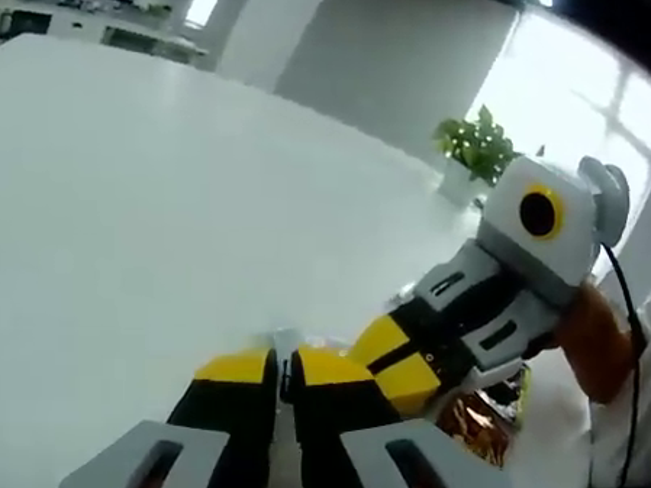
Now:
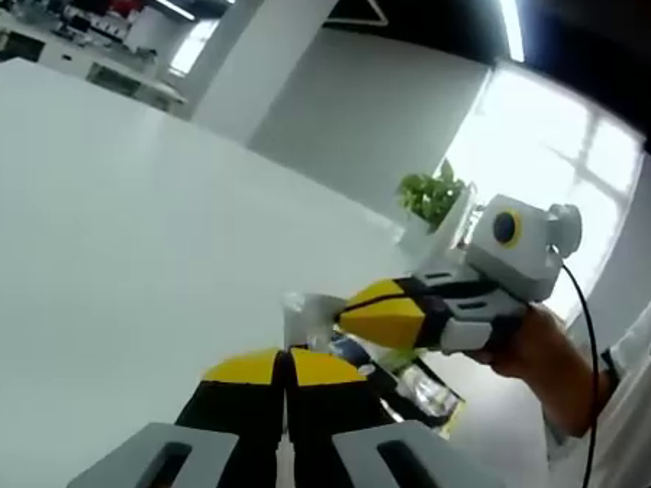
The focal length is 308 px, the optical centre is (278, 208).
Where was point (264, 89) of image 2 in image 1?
[286, 34]
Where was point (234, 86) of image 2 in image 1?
[255, 34]
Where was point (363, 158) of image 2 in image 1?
[393, 101]
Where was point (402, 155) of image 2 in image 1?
[435, 97]
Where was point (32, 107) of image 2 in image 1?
[45, 83]
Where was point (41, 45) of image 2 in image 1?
[48, 18]
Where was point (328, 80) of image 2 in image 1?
[351, 22]
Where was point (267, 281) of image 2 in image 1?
[343, 258]
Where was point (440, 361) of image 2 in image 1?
hidden
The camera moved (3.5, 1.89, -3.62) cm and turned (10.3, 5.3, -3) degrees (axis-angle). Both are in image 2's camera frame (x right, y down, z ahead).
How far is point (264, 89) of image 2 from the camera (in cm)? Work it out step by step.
Same point in image 1: (286, 34)
Lens distortion: too large to triangulate
Depth by eye ≈ 278.6 cm
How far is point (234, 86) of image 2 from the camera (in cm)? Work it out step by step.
Same point in image 1: (255, 34)
Lens distortion: too large to triangulate
Depth by eye ≈ 261.7 cm
